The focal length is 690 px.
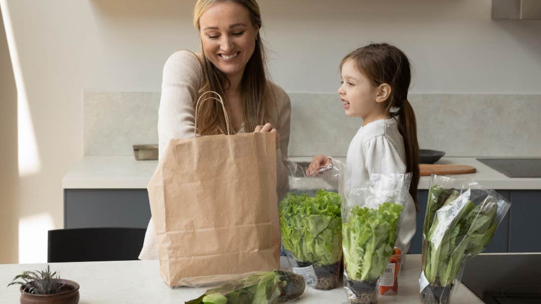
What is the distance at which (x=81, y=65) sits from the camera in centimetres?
317

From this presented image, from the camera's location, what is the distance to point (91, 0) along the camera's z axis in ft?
10.3

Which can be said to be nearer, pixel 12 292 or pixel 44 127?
pixel 12 292

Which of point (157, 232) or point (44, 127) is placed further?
point (44, 127)

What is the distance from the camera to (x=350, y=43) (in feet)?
10.6

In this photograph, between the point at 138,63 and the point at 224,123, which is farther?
the point at 138,63

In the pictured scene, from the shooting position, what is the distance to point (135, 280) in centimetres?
146

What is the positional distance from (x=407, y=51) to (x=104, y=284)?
7.26 feet

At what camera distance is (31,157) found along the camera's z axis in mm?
3202

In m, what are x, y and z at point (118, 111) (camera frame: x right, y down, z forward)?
(-0.71, -0.19, 3.21)

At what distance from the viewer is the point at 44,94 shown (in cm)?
317

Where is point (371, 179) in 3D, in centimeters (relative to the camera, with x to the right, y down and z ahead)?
(19, 5, 131)

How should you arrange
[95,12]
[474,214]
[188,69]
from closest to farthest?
[474,214] < [188,69] < [95,12]

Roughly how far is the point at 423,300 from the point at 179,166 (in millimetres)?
537

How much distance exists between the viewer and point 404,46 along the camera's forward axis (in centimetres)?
326

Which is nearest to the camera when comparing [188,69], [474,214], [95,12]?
[474,214]

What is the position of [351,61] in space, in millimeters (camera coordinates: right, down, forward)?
(229, -257, 1947)

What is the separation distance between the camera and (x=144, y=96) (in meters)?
3.20

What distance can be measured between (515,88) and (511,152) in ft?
1.02

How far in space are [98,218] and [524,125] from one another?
2.05m

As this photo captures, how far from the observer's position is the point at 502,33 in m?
3.29

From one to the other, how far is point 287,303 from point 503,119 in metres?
2.32

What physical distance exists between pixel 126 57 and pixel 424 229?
2.20 m
